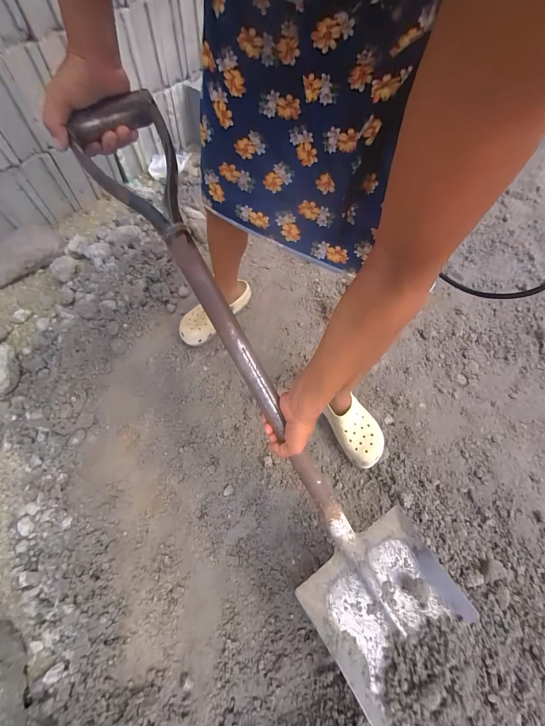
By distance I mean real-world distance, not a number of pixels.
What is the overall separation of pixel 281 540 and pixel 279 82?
807mm

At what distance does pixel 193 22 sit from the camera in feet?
3.479

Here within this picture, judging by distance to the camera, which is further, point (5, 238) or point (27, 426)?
point (5, 238)

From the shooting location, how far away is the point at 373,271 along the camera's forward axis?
26.6 centimetres

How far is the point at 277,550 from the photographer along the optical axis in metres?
0.633

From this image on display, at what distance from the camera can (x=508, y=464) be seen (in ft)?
2.477

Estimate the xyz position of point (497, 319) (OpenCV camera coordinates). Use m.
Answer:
(0.732, -0.137, 0.972)

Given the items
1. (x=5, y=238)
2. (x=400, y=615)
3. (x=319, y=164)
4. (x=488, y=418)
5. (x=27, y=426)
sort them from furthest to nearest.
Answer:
(x=5, y=238), (x=488, y=418), (x=27, y=426), (x=400, y=615), (x=319, y=164)

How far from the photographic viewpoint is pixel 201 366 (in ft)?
2.739

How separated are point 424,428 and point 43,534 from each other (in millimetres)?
940

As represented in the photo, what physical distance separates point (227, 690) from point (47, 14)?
1.627 m

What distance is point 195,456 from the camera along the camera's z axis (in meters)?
0.726

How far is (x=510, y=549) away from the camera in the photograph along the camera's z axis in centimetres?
66.3

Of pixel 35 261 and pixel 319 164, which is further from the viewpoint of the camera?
pixel 35 261

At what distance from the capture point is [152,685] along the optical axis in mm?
528

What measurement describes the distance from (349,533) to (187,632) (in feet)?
1.391

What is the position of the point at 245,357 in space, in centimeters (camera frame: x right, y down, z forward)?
(-3.9, -0.6, 40.4)

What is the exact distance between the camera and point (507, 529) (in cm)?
68.3

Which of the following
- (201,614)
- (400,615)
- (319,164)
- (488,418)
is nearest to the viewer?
(319,164)

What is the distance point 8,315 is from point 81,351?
28.8 cm

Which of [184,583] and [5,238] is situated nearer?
[184,583]

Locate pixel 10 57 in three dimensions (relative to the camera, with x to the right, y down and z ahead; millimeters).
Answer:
(-663, -769, 740)

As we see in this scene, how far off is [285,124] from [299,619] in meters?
0.880
